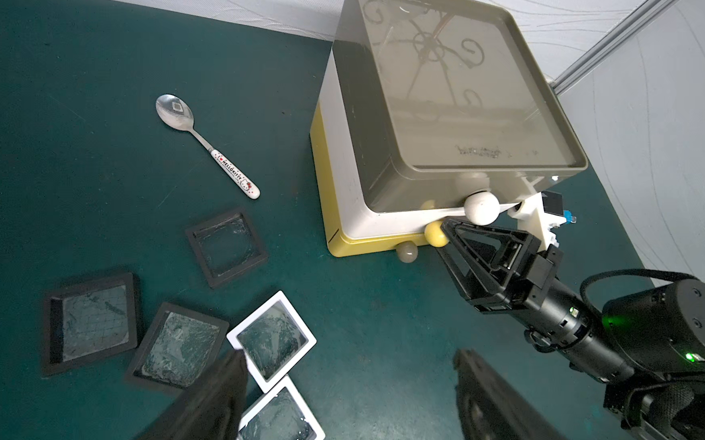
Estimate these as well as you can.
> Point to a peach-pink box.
Not found.
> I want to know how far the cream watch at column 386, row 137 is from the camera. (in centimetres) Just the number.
Can't see any cream watch.
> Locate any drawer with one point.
column 450, row 86
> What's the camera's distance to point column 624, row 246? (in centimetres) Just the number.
57.9
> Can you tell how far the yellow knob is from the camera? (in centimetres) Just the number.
29.4
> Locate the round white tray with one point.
Not in this picture.
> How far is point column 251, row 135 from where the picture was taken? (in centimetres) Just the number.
38.3
